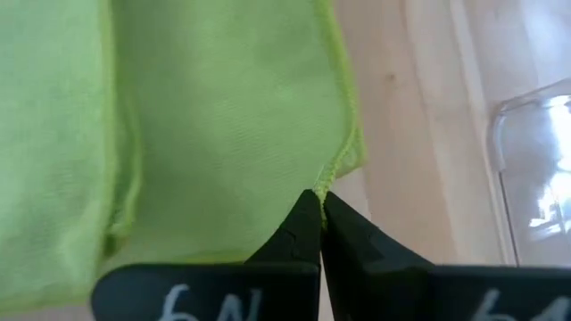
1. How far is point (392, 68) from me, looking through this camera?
Approximately 165 millimeters.
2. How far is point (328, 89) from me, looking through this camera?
Approximately 147 millimeters.
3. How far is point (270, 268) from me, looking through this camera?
Approximately 37 millimeters.
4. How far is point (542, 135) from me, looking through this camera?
Approximately 193 millimeters.
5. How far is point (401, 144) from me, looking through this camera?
Approximately 162 millimeters.
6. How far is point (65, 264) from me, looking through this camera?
Approximately 110 millimeters.
